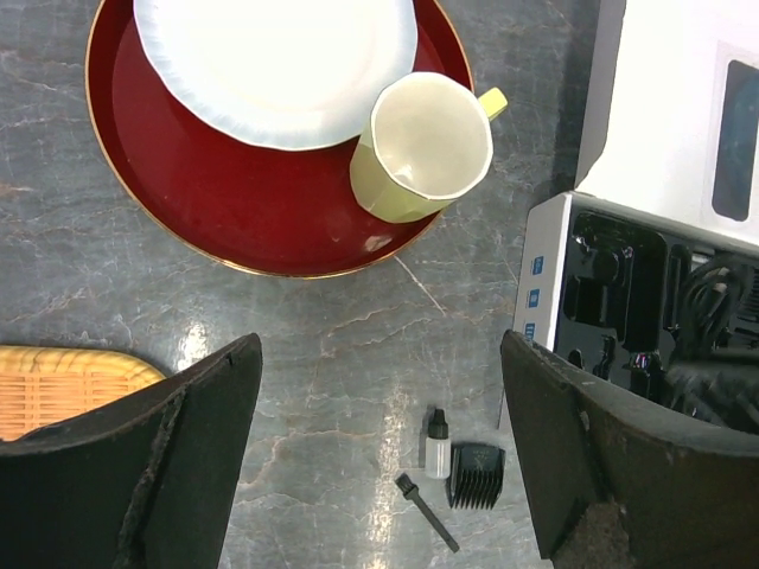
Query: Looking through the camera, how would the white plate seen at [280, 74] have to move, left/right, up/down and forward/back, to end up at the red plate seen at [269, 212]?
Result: 0.4 inches left, 4.3 inches down, 0.3 inches forward
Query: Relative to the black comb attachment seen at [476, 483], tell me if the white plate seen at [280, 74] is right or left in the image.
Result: left
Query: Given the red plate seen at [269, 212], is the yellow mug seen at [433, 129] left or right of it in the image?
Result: right
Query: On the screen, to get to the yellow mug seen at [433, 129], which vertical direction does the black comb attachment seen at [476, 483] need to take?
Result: up
